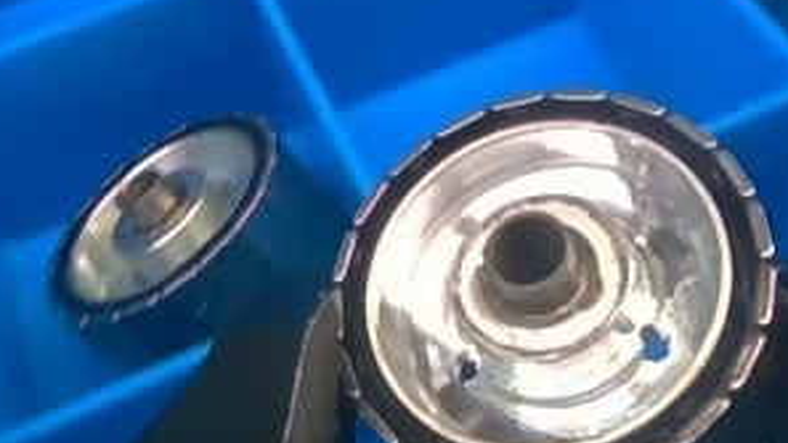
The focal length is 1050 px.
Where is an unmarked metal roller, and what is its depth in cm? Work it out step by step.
Location: (555, 282)
Endpoints: (337, 291), (764, 348)
Span in pixels = √((764 − 337)² + (348 − 291)²) = 431 px
Real span ≈ 4.0 cm
Distance from the camera = focal length × real span / span in pixels = 1050 × 4.0 / 431 = 9.7 cm
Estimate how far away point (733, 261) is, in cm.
9.2
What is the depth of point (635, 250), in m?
0.097
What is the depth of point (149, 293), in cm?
12.6
